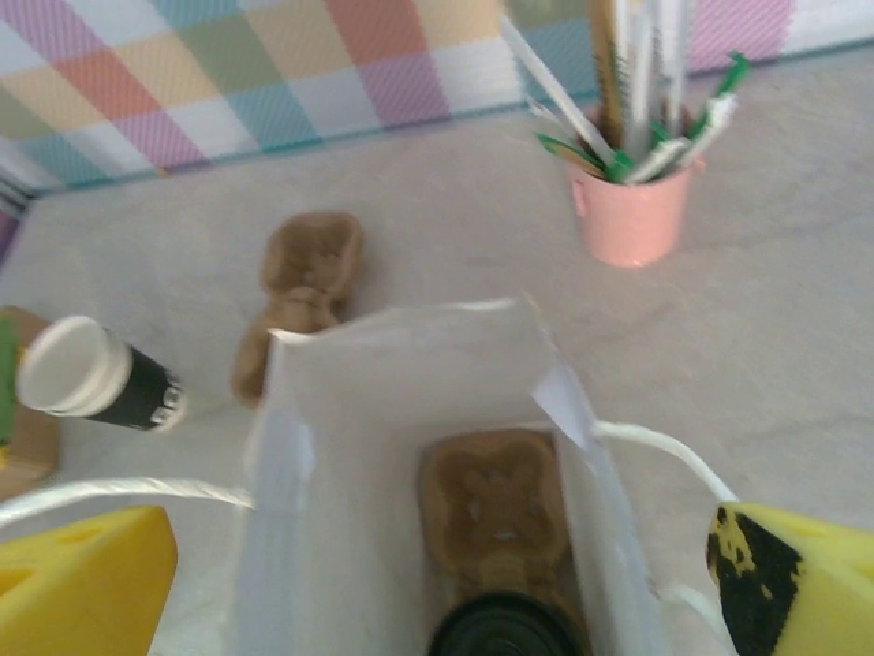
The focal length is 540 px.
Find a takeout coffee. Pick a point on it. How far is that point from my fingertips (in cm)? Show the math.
Where the fingertips would meet: at (439, 532), depth ≈ 9.3 cm
Takeout coffee: at (505, 632), depth ≈ 28.5 cm
Forward = object depth − fingertip depth = 28.5 − 9.3 = 19.2 cm
Right of the fingertips ≈ 3.9 cm
Down from the fingertips ≈ 12.6 cm
Distance = √(forward² + right² + down²) = √(19.2² + 3.9² + 12.6²) = 23.3 cm
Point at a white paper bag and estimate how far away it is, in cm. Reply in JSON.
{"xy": [275, 450], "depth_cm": 22.5}
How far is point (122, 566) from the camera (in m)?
0.079
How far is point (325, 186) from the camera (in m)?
0.641
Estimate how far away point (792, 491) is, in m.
0.380
